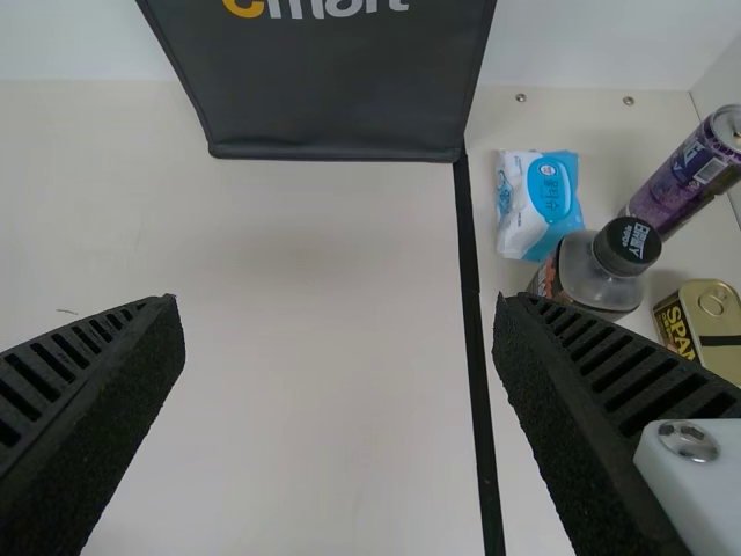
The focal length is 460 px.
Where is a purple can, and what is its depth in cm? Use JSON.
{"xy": [682, 178], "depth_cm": 41.6}
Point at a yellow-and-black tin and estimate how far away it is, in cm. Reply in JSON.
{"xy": [702, 331], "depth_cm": 41.6}
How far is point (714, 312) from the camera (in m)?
0.424
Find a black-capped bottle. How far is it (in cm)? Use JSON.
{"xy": [585, 279], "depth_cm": 33.9}
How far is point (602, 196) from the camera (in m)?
0.532
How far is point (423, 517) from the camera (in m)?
0.385
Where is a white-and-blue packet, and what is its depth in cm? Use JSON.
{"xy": [537, 203], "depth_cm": 45.9}
